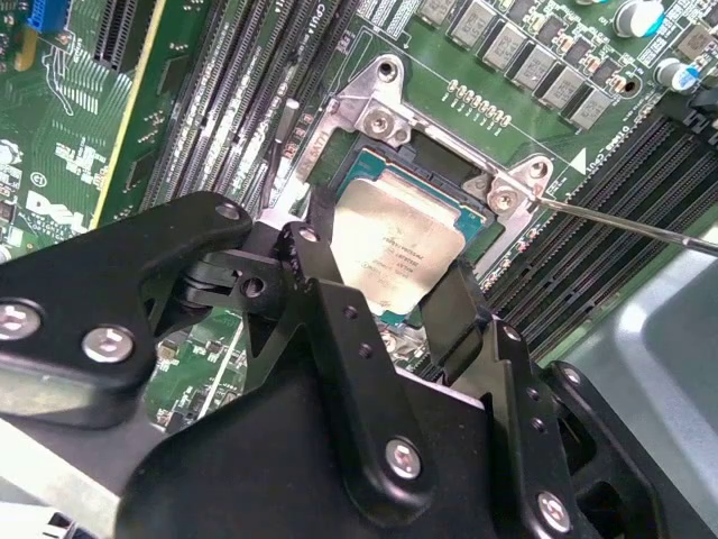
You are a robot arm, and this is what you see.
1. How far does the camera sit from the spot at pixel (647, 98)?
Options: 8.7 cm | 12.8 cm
12.8 cm
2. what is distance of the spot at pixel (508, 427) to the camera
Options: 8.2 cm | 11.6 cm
8.2 cm
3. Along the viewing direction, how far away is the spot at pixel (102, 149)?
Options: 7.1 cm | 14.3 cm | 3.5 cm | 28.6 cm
14.3 cm
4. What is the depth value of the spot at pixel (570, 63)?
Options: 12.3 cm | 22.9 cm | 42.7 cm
12.3 cm
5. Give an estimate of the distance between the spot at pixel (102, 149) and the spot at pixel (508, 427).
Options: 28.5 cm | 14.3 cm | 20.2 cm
14.3 cm
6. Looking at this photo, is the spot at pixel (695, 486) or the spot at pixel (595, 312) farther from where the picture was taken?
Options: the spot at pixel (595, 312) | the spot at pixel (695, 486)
the spot at pixel (595, 312)
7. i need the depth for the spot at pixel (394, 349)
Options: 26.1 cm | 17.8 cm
17.8 cm
